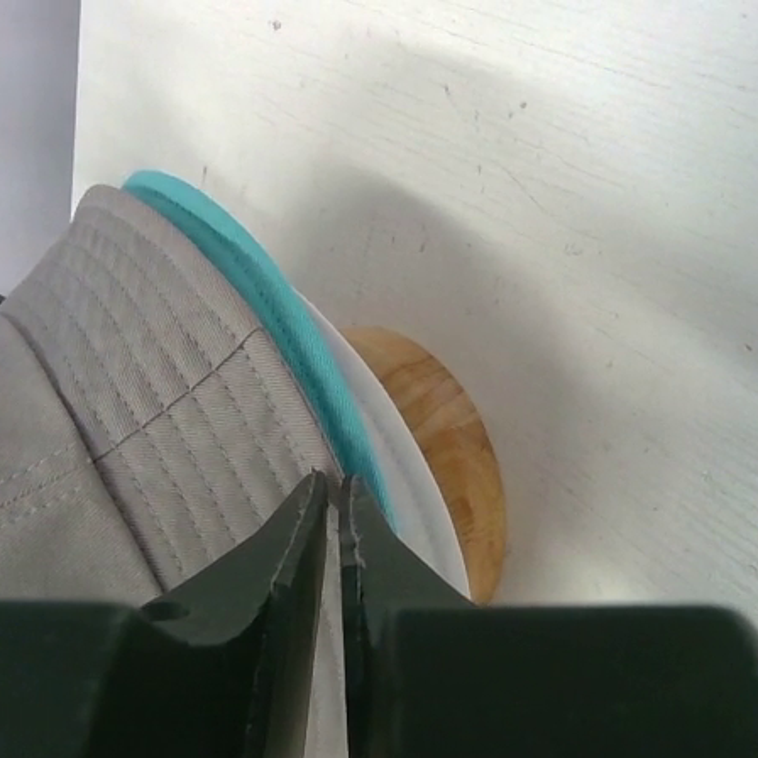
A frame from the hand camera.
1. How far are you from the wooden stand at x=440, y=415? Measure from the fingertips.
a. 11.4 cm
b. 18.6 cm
a.
